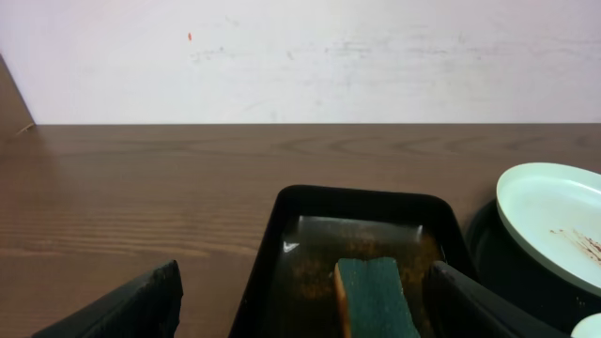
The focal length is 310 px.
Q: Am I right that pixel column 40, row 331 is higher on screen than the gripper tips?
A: No.
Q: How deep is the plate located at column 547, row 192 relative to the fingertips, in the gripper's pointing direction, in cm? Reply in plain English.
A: Approximately 25.8 cm.
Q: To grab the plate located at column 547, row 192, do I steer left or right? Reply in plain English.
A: Right, that's it.
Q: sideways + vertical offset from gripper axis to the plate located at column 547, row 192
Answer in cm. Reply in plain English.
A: The gripper should go 30.7 cm right and 12.0 cm down.
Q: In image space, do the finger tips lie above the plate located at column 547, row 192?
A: No.
